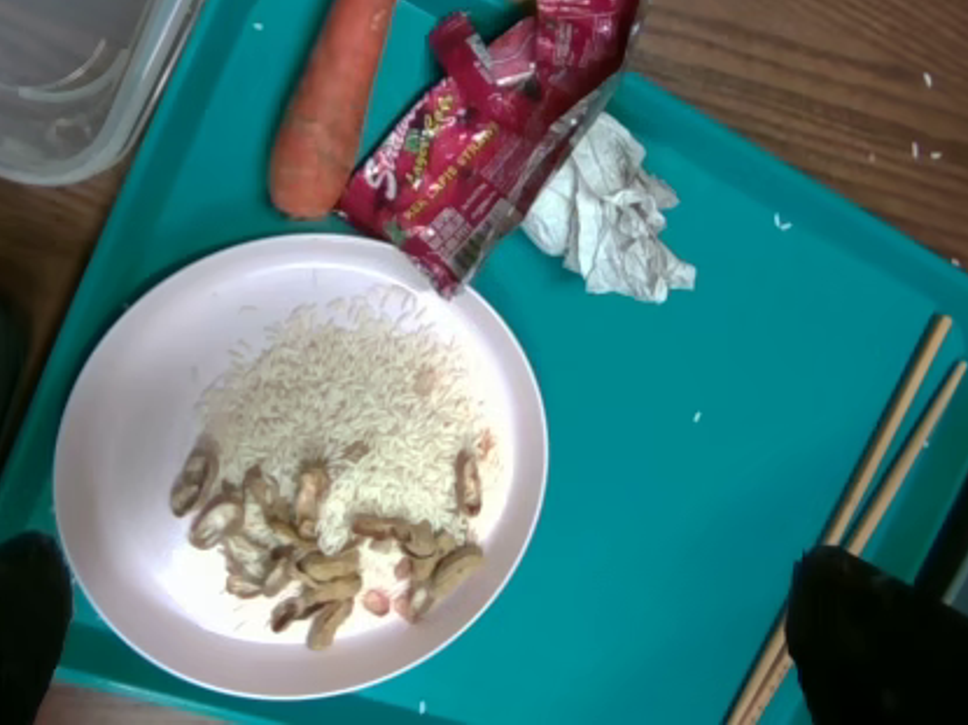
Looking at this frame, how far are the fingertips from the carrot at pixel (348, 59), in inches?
8 in away.
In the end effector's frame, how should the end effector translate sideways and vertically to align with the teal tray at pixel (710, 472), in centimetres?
The alignment correction needed for the teal tray at pixel (710, 472) in gripper coordinates is 13 cm to the right and 15 cm down.
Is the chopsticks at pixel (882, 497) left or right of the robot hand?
Confirmed: right.
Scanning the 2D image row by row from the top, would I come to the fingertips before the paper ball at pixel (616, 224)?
Nope.
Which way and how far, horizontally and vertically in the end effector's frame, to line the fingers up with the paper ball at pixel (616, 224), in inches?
To line the gripper up with the paper ball at pixel (616, 224) in its own frame, it should move 3 in to the right and 1 in down.
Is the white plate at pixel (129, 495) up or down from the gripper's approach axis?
Shift down.
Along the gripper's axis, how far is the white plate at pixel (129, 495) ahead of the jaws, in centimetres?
Looks like 15 cm.
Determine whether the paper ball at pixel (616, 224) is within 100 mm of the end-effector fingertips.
nope
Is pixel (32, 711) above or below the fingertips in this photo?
Pixel (32, 711) appears below the fingertips in the photo.
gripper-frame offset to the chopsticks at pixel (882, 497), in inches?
You'd move 9 in to the right, 7 in down and 9 in forward.
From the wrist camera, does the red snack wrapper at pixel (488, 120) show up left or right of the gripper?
Right.
